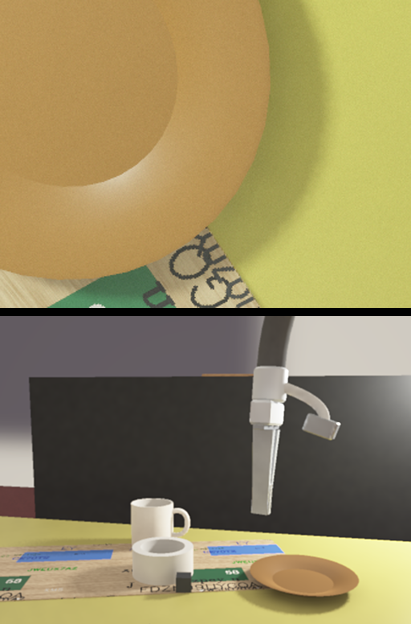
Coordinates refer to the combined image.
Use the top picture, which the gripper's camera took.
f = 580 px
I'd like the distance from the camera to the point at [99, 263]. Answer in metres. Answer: About 0.251 metres.
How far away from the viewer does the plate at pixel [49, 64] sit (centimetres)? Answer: Looks like 24.6 centimetres.
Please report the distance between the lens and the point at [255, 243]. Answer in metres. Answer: 0.261 metres.
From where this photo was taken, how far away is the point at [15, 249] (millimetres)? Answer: 255 millimetres, roughly.
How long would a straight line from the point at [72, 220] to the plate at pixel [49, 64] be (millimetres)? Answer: Best guess: 65 millimetres.
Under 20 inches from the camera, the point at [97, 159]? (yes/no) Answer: Yes.
